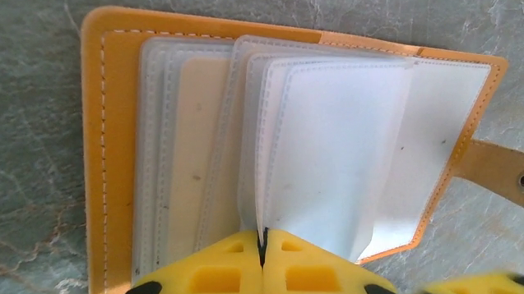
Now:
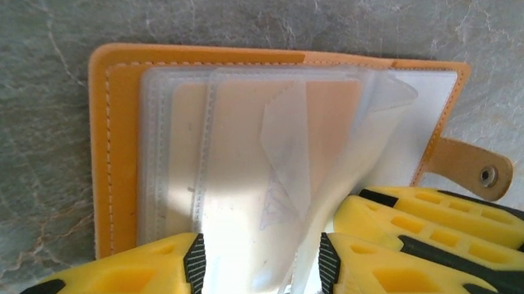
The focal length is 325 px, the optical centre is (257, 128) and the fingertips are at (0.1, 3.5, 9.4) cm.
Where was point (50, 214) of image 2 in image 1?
[67, 203]
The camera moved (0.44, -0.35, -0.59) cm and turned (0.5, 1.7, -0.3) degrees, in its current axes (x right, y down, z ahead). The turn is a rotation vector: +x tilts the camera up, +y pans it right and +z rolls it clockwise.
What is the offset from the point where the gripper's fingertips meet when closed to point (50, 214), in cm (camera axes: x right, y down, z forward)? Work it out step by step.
In image 1: (67, 203)
Lens distortion: small
Without the rotation = (67, 203) rotated by (-0.5, -1.7, 0.3) degrees = (53, 206)
Shift in y = 206 - 214 = -8 px, too small to triangulate
Estimated depth ~ 8.0 cm
Right of the camera = (x - centre x) * depth / focal length = (50 - 257) * 8.0 / 325 = -5.1 cm
Down from the camera = (y - centre y) * depth / focal length = (214 - 128) * 8.0 / 325 = 2.1 cm
Offset = (right, down, depth) - fingertips = (-5.1, 2.1, 8.0) - (0.1, 3.5, 9.4) = (-5.2, -1.4, -1.4) cm
Between the fingers? no
